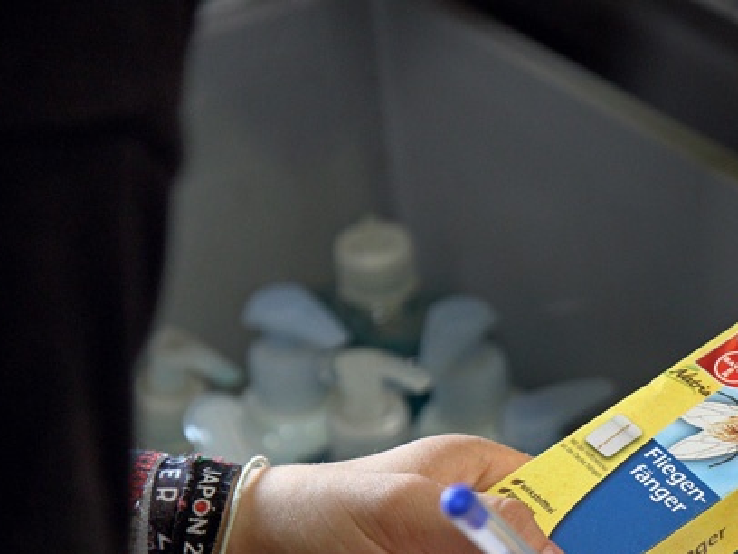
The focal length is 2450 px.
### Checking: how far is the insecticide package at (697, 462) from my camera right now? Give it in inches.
Approximately 26.2 in.

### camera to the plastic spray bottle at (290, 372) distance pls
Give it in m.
It's 1.012 m away.

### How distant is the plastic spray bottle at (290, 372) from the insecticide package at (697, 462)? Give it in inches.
Around 15.2 in, point to point.

